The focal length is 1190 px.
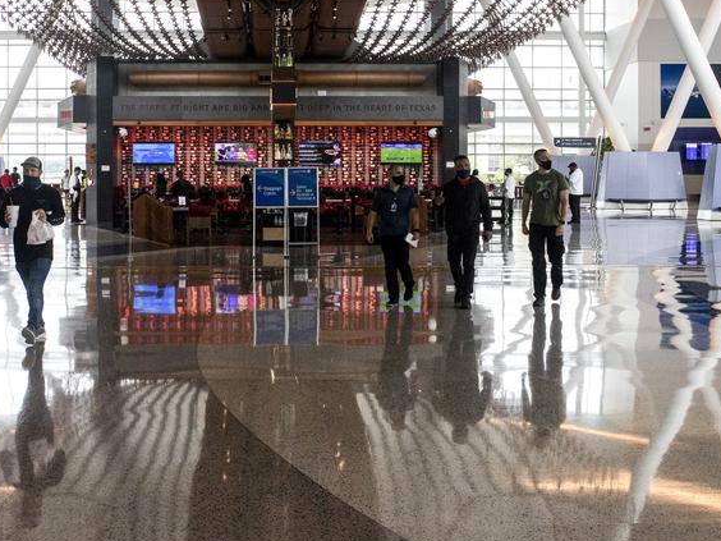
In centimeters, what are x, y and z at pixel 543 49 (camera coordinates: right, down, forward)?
(1036, -1251, 6811)

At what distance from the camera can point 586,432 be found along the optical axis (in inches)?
252

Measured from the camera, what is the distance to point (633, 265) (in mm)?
18794

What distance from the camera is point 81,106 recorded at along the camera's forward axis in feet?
122

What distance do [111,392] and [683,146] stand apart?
55.6 meters

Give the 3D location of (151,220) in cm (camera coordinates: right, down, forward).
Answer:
(-501, -120, 2844)

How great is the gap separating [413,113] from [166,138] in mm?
7838

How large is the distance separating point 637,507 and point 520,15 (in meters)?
25.7

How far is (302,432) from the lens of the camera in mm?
6347

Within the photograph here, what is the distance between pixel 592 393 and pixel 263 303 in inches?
243

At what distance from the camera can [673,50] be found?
6062cm

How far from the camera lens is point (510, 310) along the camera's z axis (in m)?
12.5

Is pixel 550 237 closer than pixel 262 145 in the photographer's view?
Yes

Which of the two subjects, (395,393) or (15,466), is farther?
(395,393)

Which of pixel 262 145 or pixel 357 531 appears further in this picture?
pixel 262 145

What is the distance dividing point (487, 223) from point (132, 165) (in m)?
25.6

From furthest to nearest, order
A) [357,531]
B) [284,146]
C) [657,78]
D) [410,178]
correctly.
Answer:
[657,78] > [410,178] > [284,146] > [357,531]

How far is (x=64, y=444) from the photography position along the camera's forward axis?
19.6 feet

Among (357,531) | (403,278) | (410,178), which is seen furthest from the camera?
(410,178)

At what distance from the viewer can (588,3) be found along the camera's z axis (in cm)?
6709

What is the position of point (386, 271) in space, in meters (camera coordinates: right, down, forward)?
(0.28, 0.01, 13.00)

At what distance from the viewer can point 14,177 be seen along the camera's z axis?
3389 cm

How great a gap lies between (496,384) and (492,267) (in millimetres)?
10849
